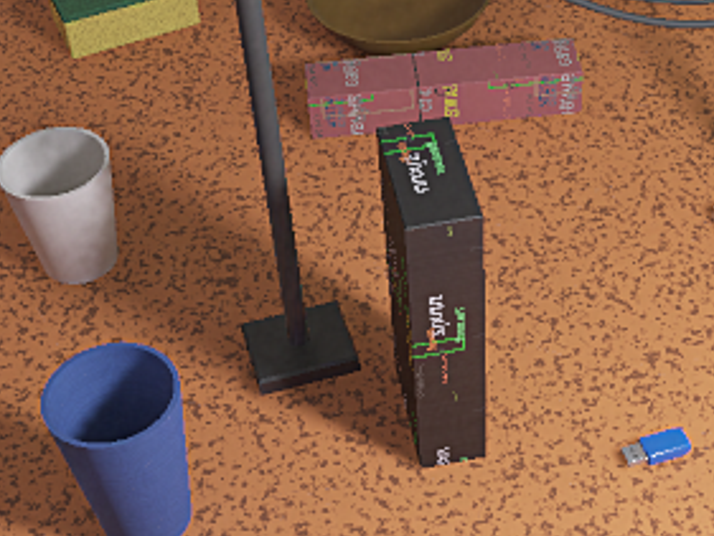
1. Please tell me the depth of the USB stick near <656, 448> as seen from the camera. Report lengths in m. Roughly is fine.
0.82 m
2. 1.4 m: is pixel <21, 151> farther than that from the camera?
no
3. How far back from the lens is pixel <176, 3>? Report lengths in m. Roughly is fine.
1.16 m
4. Find out if pixel <438, 336> is farther than 2 m from the camera
no
5. Now determine: pixel <341, 3> or pixel <135, 450>, which is farther from the camera?
pixel <341, 3>
6. How much distance separates the camera from pixel <453, 64>? Report lengths in m. Roughly is fine.
1.06 m
7. how far is pixel <21, 151> from pixel <176, 3> in real life
Report lengths in m. Roughly is fine.
0.26 m
8. What is the Euclidean distance between the USB stick near <656, 448> and pixel <453, 64>? Report lengths in m. Roughly is fine.
0.36 m
